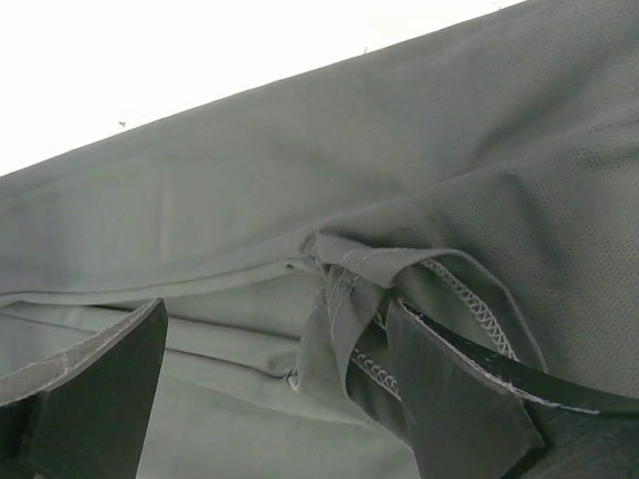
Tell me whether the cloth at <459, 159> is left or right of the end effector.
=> Right
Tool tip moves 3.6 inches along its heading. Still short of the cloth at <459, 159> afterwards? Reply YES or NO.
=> NO
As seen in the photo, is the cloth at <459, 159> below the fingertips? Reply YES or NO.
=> NO
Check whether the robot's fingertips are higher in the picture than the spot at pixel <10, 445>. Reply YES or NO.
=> YES
